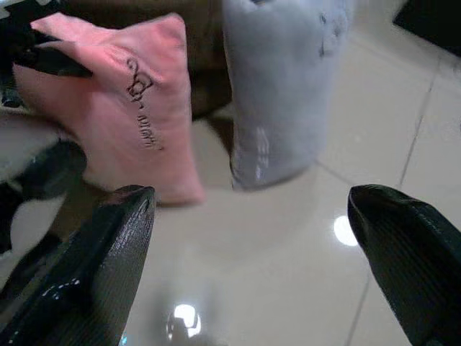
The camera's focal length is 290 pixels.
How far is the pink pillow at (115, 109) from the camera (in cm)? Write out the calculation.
True span ~ 19.0 cm
Edges: (48, 117), (190, 101)
Apparent span = sqrt((190 - 48)**2 + (117 - 101)**2) = 143 px
Depth = focal length * true span / apparent span = 290 * 19.0 / 143 = 38.5 cm
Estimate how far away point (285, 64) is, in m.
0.48
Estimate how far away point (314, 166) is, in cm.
75.5
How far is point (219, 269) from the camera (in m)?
0.59
